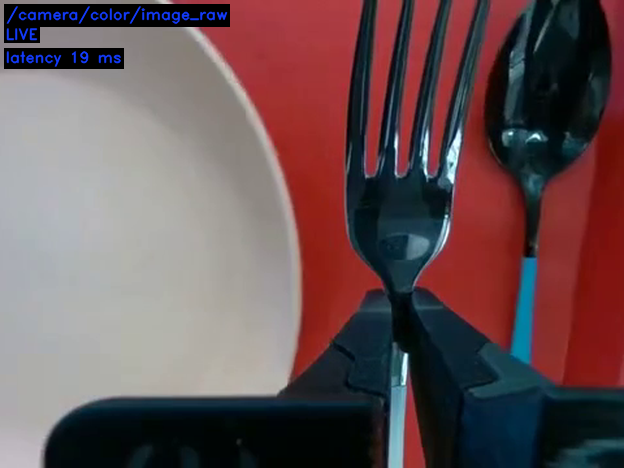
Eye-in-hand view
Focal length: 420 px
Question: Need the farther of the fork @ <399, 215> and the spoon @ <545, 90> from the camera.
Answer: The spoon.

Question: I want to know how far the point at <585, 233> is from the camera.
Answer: 0.157 meters.

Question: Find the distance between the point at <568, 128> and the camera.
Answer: 0.143 meters.

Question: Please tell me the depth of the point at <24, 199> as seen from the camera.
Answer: 0.216 meters.

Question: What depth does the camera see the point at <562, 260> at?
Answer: 0.162 meters.

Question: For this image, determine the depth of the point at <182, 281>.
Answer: 0.199 meters.

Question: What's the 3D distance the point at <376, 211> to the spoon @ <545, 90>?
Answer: 0.087 meters.

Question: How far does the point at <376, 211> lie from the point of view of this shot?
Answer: 0.103 meters.

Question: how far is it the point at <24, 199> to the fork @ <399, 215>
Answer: 0.196 meters.

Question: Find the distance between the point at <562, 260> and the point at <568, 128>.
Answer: 0.054 meters.

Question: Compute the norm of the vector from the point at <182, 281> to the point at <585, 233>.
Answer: 0.174 meters.

